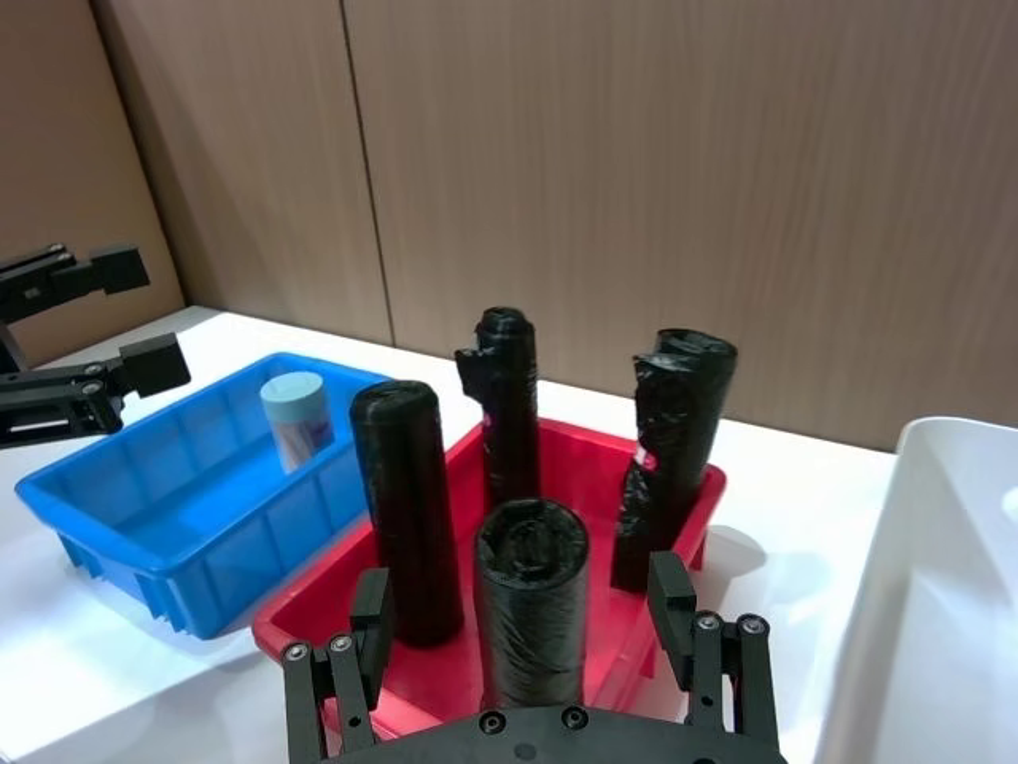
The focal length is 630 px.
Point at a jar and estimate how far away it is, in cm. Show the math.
Location: (298, 417)
Edge pixels: (272, 428), (329, 408)
Apparent size = √((329 − 272)² + (428 − 408)²) = 60 px
True size ≈ 4.7 cm
Depth = focal length × true size ÷ apparent size = 630 × 4.7 ÷ 60 = 49.4 cm
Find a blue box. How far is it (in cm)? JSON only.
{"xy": [145, 502], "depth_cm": 49.8}
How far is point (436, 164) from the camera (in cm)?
62.4
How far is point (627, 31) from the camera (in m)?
0.48
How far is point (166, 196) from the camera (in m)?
0.85
